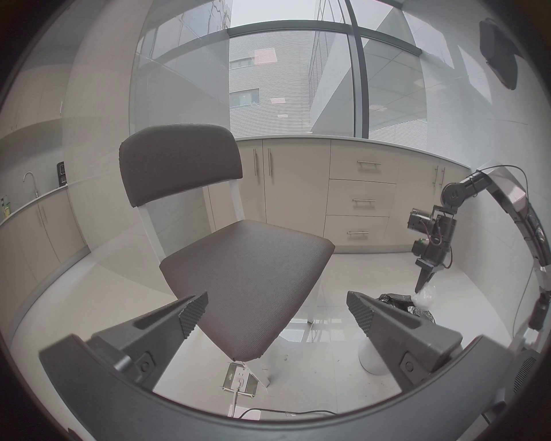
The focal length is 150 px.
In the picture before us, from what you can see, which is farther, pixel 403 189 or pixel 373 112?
pixel 373 112

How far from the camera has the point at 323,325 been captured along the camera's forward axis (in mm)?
581

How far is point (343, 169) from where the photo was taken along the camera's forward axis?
771 mm

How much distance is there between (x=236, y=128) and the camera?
1229mm

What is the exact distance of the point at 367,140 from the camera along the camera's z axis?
0.679 meters

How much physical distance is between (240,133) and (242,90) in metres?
0.424

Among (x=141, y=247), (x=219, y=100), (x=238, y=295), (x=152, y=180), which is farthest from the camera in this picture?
(x=219, y=100)

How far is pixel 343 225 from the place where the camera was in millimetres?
915

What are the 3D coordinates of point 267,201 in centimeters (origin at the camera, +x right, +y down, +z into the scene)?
(-5.0, -12.2, 90.8)

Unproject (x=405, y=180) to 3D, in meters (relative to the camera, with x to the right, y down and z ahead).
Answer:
(0.815, -0.258, 0.729)

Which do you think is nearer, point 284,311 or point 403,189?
point 284,311

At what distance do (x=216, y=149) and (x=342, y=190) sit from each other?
70.8 cm

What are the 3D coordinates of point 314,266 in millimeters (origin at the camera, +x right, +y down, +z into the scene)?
(90, 105, 327)

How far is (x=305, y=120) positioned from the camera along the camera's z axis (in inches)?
45.03

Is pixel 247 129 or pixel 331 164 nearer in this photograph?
pixel 331 164

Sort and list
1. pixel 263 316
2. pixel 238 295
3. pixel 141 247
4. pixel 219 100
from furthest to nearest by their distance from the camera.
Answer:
1. pixel 219 100
2. pixel 141 247
3. pixel 238 295
4. pixel 263 316

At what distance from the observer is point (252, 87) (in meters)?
1.053

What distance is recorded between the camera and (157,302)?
2.145 ft

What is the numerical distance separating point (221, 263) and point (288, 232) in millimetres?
230

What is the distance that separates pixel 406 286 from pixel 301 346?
0.744m

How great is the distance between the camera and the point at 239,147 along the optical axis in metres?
0.786

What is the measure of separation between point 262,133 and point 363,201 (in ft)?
3.373

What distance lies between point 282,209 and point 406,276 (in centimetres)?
96.9
